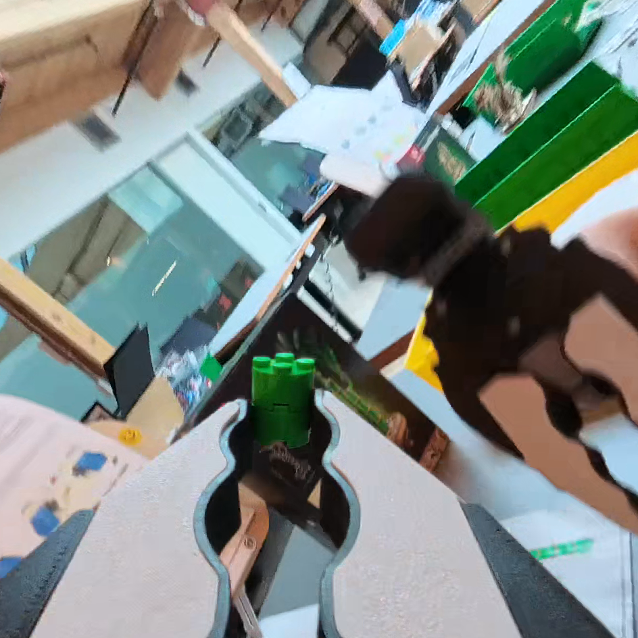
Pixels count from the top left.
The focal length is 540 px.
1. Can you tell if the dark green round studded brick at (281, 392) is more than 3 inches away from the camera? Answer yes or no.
yes
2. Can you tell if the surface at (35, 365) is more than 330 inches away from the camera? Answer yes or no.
no
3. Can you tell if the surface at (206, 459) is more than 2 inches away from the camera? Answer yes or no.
yes
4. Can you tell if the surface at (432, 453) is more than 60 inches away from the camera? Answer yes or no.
no
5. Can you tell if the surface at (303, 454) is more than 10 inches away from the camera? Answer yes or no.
yes
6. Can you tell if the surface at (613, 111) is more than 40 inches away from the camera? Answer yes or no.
no
